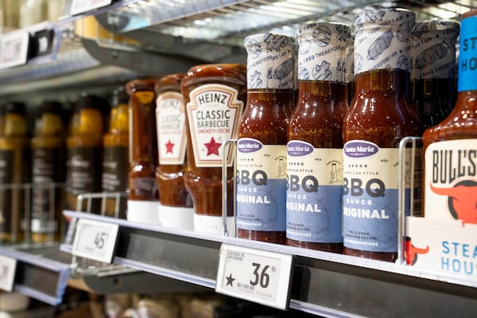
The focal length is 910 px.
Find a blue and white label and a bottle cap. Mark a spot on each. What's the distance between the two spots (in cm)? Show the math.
Blue and white label: pixel (370, 196), depth ≈ 71.8 cm
Bottle cap: pixel (382, 39), depth ≈ 72.4 cm
Gap across the image ≈ 12.5 cm
Depth gap = 72.4 - 71.8 = 0.6 cm
Total distance = √(gap across the image² + depth gap²) = √(12.5² + 0.6²) = 12.5 cm
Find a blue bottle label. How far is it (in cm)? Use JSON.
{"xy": [314, 193], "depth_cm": 76.2}
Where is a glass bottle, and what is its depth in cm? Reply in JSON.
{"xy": [376, 132], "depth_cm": 71.9}
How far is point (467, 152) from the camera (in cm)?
66.1
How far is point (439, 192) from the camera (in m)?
0.677
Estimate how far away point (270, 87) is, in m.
0.829
